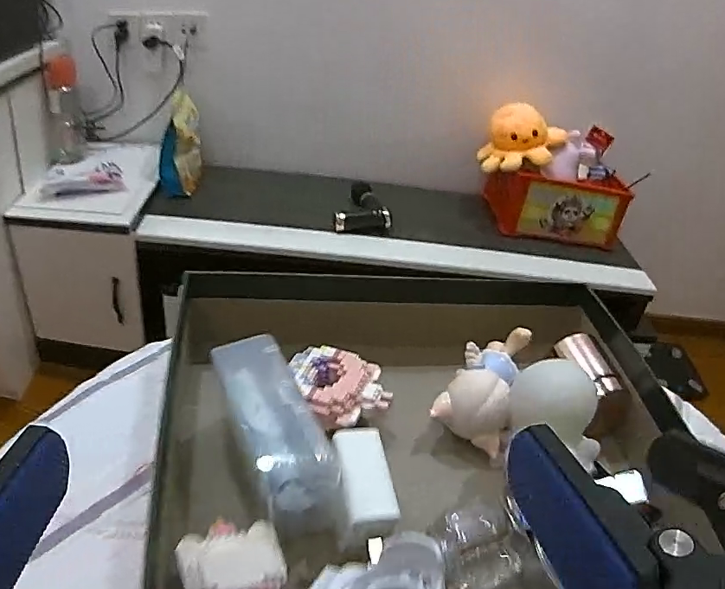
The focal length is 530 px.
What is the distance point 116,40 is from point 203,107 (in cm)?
28.2

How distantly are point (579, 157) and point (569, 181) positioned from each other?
0.08m

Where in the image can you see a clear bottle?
(271, 425)

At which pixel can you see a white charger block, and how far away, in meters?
[364, 478], 0.226 meters

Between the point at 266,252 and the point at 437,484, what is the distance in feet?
2.63

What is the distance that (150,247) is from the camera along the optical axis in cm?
101.2

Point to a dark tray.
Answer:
(157, 425)

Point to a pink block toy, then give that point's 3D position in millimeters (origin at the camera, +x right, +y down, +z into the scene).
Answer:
(234,575), at (-48, 114, 189)

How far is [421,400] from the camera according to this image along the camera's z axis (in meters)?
0.33

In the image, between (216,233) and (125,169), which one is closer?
(216,233)

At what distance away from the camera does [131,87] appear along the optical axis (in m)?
1.15

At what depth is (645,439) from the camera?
0.952ft

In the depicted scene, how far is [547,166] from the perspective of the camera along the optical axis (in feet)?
3.76

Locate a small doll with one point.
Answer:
(477, 399)

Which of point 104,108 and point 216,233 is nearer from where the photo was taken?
point 216,233

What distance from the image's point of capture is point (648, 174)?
1.38m

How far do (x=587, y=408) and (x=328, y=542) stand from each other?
14.7 centimetres

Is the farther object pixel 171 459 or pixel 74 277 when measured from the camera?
pixel 74 277

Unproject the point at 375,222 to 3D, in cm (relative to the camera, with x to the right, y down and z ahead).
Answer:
(2.7, -15.0, 111.1)

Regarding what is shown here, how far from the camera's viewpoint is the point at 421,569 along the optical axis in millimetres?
186

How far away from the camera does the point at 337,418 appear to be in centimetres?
27.8

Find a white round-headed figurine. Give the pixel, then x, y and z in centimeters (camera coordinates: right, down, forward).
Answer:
(555,399), at (10.1, 5.4, 26.1)

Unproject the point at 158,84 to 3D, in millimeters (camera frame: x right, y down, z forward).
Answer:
(-481, -511, 1148)
